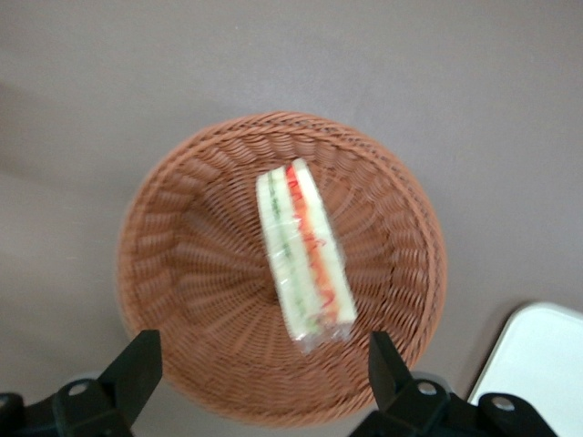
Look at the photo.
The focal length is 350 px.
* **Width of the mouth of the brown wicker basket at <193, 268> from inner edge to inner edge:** 27 cm
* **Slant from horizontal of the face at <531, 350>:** 0 deg
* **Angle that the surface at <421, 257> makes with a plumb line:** 27 deg
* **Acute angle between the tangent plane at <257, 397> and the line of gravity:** 32 deg
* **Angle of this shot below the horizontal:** 81 deg
